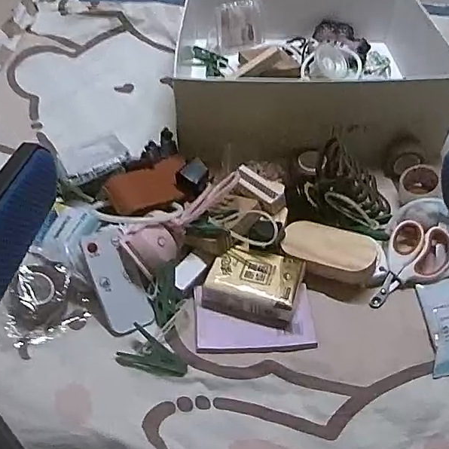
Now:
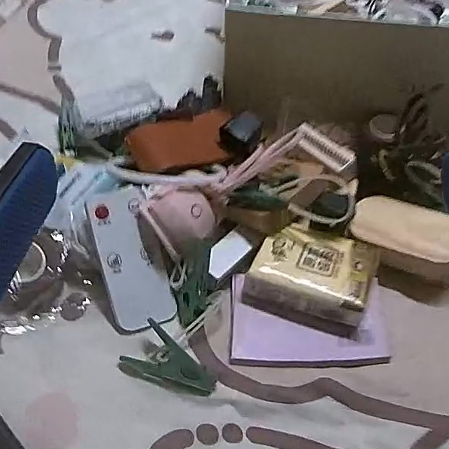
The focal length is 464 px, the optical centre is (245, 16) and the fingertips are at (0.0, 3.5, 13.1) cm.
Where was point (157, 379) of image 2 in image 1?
[145, 367]
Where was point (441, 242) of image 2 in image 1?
[354, 255]
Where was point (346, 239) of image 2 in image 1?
[278, 255]
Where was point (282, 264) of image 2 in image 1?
[228, 276]
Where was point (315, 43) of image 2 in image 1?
[250, 99]
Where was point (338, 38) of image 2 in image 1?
[269, 94]
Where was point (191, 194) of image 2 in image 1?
[157, 229]
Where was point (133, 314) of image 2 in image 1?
[123, 321]
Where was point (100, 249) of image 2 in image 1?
[93, 275]
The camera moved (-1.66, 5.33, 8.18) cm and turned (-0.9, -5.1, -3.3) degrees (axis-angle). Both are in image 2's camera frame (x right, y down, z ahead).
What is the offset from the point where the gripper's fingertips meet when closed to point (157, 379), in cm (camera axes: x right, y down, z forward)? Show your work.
Same point in image 1: (145, 367)
Lens distortion: too large to triangulate
Estimated depth ~ 18.5 cm
Right of the camera ~ -4.6 cm
Down from the camera ~ 19.1 cm
From the fingertips = (right, down, depth) - fingertips = (-4.6, 19.1, 18.5) - (0.0, 3.5, 13.1) = (-4.6, 15.6, 5.4) cm
Between the fingers? no
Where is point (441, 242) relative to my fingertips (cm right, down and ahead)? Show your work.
Same point in image 1: (354, 255)
Lens distortion: too large to triangulate
Estimated depth ~ 24.4 cm
Right of the camera ~ 12.1 cm
Down from the camera ~ 14.0 cm
From the fingertips = (right, down, depth) - fingertips = (12.1, 14.0, 24.4) - (0.0, 3.5, 13.1) = (12.1, 10.5, 11.3) cm
Between the fingers? no
